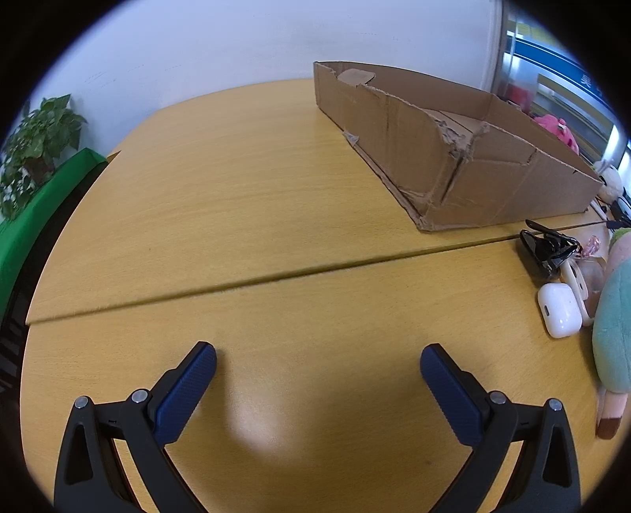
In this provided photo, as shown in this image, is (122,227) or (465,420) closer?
(465,420)

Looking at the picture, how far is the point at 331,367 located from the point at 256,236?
0.327 ft

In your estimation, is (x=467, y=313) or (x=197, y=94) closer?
(x=467, y=313)

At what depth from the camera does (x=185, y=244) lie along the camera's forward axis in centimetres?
15.9

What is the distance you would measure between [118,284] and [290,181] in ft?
0.551

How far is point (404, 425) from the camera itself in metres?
0.093

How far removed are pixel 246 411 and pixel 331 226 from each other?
0.128 m

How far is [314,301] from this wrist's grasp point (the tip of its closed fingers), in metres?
0.019

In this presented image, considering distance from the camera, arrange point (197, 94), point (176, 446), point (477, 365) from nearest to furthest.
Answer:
point (176, 446) < point (477, 365) < point (197, 94)

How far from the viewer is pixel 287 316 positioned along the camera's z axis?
0.421 feet

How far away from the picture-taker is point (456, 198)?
13.2cm

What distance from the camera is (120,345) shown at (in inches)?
4.41

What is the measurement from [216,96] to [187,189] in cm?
53.5

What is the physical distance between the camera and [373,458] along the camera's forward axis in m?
0.085

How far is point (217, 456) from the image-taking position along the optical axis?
0.084 meters

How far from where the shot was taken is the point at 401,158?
0.161 meters

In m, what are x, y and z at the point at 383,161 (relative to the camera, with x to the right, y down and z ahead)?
(0.059, -0.097, 0.191)

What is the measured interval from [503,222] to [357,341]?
17.9 cm

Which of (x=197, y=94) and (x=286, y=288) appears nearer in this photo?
(x=286, y=288)

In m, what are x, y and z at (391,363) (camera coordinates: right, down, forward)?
(0.038, 0.046, 0.112)

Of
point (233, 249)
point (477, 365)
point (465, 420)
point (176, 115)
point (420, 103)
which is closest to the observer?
point (465, 420)

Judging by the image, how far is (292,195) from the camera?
0.191 meters

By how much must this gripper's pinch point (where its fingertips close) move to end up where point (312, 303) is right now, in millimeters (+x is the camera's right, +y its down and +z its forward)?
(-2, -18, 3)

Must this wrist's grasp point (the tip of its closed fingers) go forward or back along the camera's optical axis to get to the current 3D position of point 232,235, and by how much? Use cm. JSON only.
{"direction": "forward", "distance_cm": 3.4}

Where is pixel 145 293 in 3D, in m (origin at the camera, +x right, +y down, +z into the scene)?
(-0.117, 0.014, 0.135)

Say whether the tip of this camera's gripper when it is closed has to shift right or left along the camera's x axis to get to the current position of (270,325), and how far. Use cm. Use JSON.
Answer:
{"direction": "left", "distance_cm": 2.4}

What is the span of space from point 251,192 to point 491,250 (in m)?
0.205
